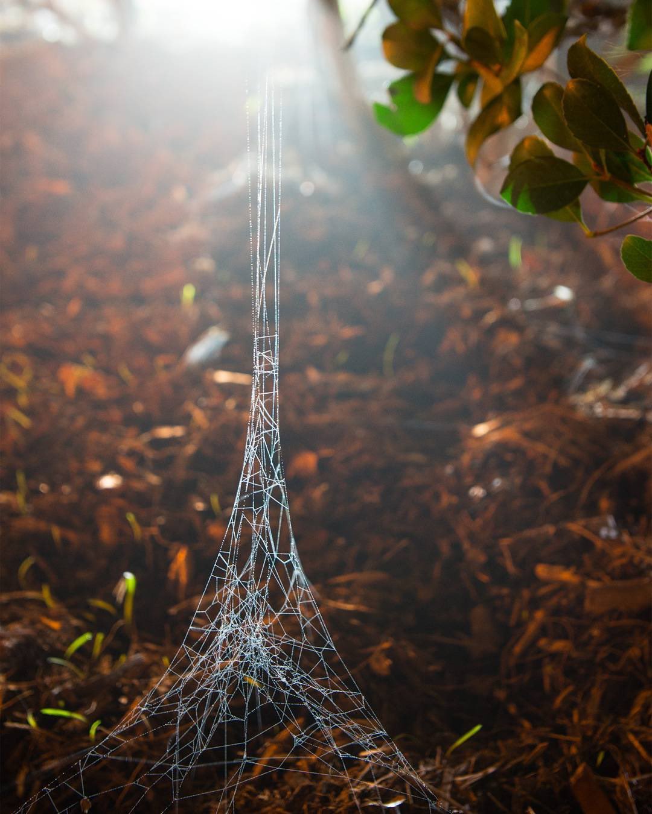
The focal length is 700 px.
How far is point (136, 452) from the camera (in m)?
0.454
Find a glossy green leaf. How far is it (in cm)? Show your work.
Position in the image: (601, 76)
Edges: (570, 46), (644, 134)
Size in the image = sqrt((644 - 570)**2 + (134 - 46)**2) = 115 px
Physical size ~ 3.9 cm
Depth = focal length * physical size / size in the image = 700 * 3.9 / 115 = 23.7 cm
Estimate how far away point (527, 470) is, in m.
0.409
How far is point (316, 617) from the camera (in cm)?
33.8
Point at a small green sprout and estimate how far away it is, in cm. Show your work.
Position in the image: (126, 596)
Edges: (125, 571), (127, 624)
Size in the image = sqrt((127 - 125)**2 + (624 - 571)**2) = 53 px
Physical size ~ 2.7 cm
Depth = focal length * physical size / size in the image = 700 * 2.7 / 53 = 35.7 cm
